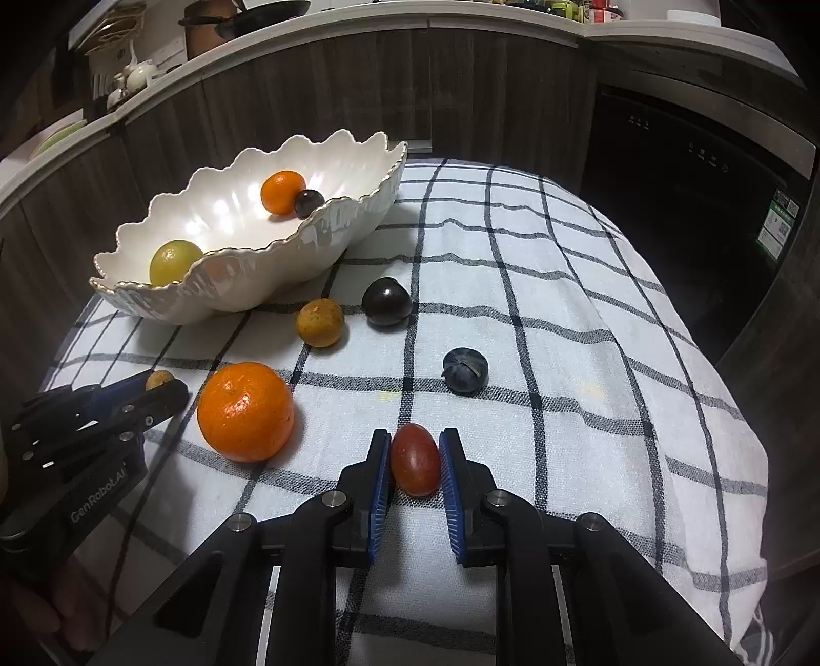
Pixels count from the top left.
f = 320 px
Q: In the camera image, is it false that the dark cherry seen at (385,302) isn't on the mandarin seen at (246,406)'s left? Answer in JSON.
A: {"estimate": "no"}
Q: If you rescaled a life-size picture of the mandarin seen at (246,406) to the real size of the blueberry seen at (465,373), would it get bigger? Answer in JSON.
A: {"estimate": "no"}
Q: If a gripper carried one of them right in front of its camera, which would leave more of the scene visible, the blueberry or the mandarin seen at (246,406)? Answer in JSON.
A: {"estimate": "the blueberry"}
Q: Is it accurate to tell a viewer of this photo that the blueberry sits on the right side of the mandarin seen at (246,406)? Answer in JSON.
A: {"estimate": "yes"}
